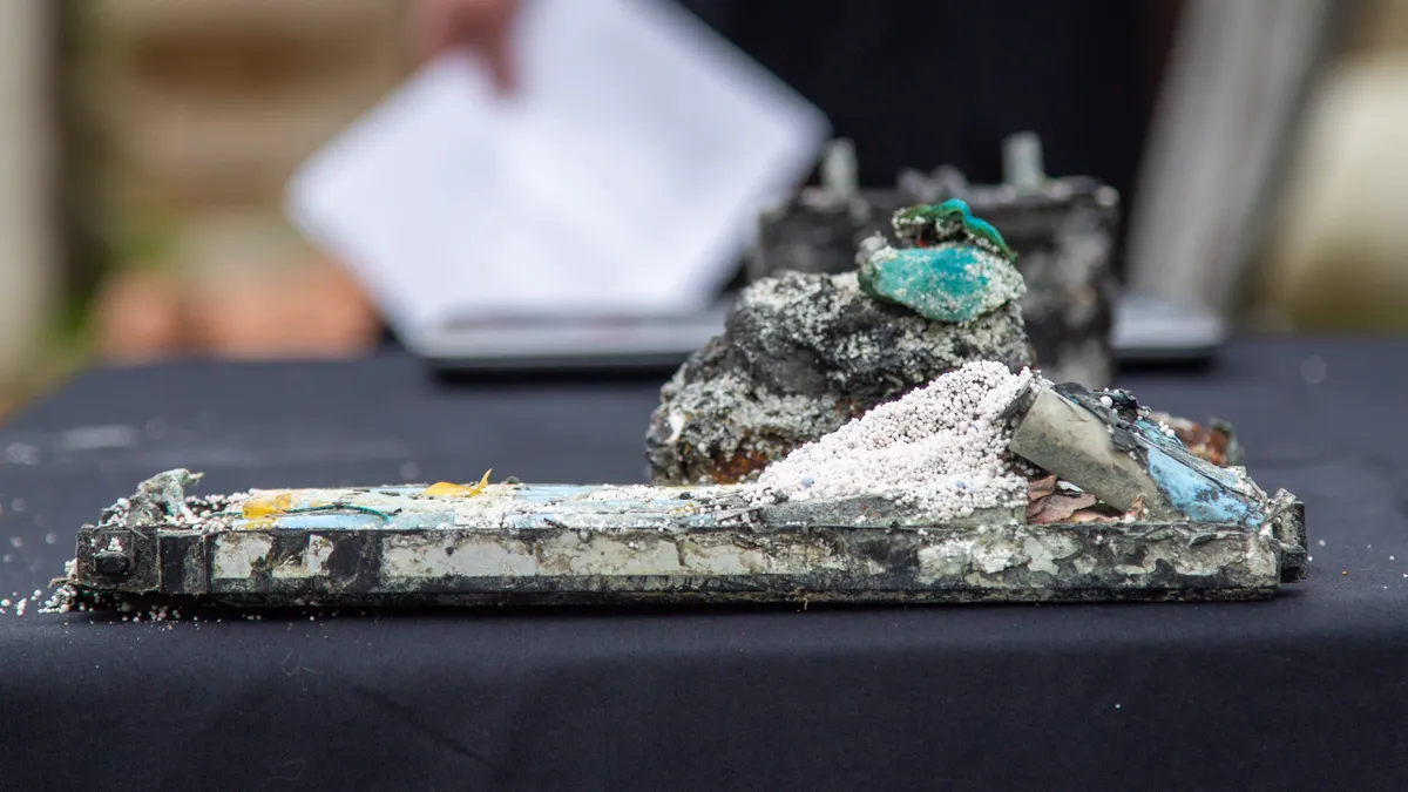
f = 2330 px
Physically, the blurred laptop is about 14.3 in in length.
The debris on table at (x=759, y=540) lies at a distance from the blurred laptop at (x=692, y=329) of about 17.5 in.
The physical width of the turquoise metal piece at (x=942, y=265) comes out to 1.9 in.
